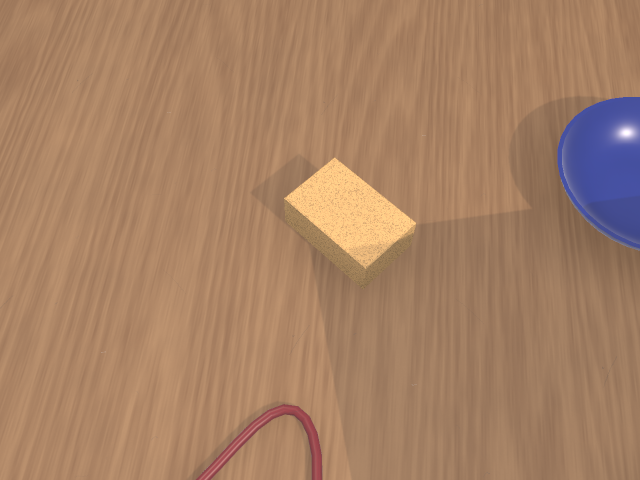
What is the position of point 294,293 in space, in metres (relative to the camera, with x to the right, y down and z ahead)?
(-0.016, 0.035, 0.458)

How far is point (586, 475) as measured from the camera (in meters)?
0.403

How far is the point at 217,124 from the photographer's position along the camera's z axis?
20.74 inches

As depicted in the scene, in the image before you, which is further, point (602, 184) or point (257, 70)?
point (257, 70)

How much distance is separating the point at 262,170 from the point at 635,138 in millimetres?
270

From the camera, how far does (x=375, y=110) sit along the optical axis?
535 millimetres

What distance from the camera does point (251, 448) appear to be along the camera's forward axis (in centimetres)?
40.8

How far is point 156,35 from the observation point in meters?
0.572

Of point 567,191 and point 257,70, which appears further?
point 257,70

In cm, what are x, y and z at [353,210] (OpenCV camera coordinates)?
(2.1, -1.9, 45.4)

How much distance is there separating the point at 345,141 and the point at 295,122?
0.041 m

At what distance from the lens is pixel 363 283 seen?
0.452m

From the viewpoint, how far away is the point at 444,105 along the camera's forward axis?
1.766ft

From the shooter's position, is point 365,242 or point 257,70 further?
point 257,70

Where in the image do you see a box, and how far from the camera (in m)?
(349, 222), 0.450 m

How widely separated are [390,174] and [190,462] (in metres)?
0.236

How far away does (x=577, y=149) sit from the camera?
0.500 metres

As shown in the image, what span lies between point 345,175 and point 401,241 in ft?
0.190
